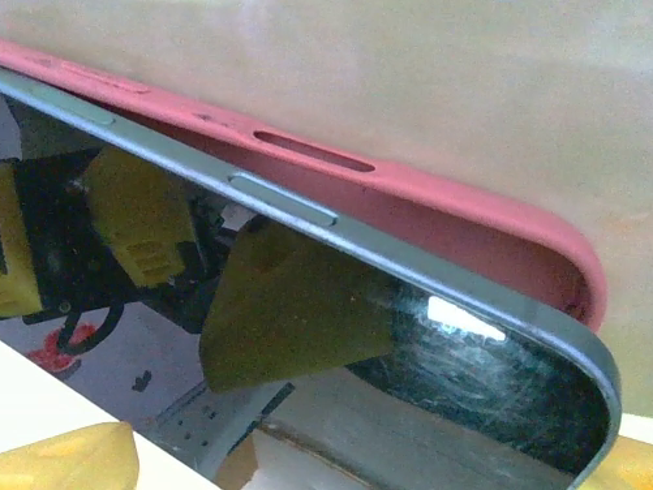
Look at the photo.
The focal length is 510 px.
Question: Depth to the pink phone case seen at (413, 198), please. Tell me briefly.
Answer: I'd say 8.3 cm.

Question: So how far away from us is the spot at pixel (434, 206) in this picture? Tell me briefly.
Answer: Estimated at 8.3 cm.

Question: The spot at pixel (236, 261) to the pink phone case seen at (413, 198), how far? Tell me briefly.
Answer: Somewhere around 3.1 cm.

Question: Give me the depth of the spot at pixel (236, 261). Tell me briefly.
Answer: Depth: 8.5 cm.

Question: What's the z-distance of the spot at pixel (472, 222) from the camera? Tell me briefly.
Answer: Around 8.6 cm.

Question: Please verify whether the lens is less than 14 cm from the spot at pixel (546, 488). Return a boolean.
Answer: true

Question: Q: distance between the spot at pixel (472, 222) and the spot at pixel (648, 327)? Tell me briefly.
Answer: Somewhere around 3.7 cm.

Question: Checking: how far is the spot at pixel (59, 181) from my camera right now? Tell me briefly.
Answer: About 9.3 cm.

